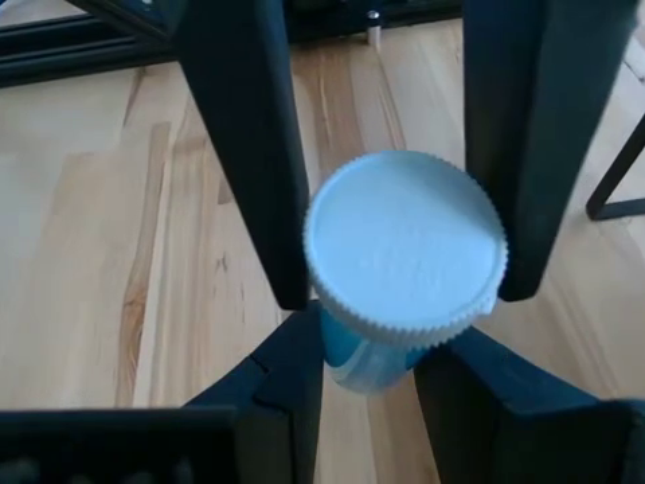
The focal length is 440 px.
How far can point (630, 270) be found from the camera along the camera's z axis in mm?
256

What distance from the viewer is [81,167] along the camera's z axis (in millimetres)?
351

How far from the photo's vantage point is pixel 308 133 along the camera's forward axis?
13.57 inches

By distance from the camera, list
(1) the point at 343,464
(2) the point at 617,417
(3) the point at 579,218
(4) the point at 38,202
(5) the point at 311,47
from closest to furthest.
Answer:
1. (2) the point at 617,417
2. (1) the point at 343,464
3. (3) the point at 579,218
4. (4) the point at 38,202
5. (5) the point at 311,47

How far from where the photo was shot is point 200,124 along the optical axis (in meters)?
0.363

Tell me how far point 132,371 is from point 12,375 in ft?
0.249

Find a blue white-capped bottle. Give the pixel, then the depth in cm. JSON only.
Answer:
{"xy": [403, 262], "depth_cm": 5.5}

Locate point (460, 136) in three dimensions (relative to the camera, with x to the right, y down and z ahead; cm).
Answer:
(10.4, -7.9, 32.7)

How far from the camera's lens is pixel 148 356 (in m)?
0.260

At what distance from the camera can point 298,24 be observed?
1.287 ft

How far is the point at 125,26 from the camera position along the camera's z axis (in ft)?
1.247

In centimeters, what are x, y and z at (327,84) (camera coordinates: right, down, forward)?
(0.4, -13.6, 37.4)

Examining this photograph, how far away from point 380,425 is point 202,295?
0.441 ft

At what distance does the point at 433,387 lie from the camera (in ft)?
0.274

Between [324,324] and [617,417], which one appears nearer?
[617,417]

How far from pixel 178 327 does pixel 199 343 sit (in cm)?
1.9

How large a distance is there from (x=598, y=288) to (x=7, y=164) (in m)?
0.449

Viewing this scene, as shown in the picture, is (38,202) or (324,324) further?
(38,202)
